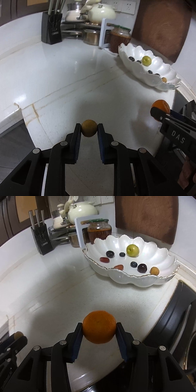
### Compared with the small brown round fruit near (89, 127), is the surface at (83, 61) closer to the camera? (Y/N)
N

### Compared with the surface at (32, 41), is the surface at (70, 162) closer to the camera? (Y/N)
Y

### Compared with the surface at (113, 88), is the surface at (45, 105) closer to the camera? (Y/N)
Y

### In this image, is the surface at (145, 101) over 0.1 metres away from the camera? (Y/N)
Y

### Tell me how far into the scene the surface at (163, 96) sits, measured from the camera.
I'd say 0.267 metres.

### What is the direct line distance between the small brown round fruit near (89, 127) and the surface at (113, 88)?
About 0.158 metres.

